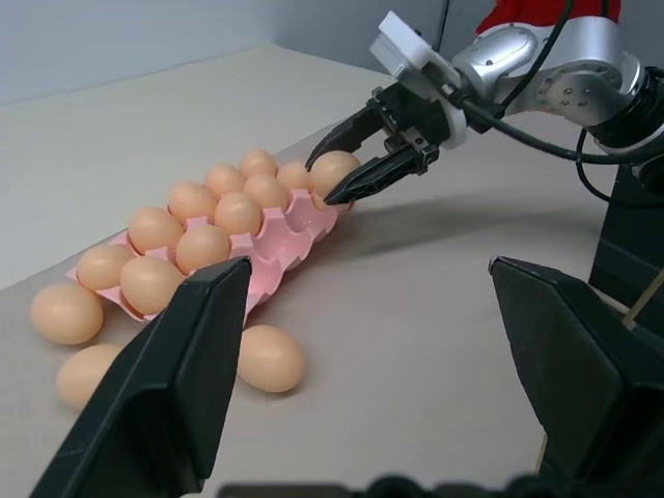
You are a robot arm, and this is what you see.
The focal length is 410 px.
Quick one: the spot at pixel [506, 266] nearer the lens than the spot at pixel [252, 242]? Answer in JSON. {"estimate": true}
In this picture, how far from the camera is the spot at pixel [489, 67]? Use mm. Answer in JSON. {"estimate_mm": 289}
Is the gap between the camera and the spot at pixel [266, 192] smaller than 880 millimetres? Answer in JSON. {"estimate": true}
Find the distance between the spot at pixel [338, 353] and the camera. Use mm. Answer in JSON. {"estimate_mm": 275}
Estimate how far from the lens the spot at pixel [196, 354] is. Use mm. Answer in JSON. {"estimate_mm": 65}
